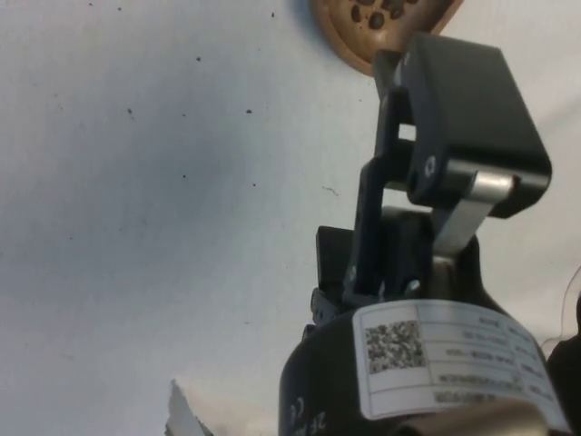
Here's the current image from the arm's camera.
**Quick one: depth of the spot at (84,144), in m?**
0.33 meters

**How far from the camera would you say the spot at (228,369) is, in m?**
0.54 meters

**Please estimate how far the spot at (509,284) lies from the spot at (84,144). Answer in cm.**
41 centimeters

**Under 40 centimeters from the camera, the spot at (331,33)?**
yep

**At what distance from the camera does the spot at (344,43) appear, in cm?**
29 centimeters

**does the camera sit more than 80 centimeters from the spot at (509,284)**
nope

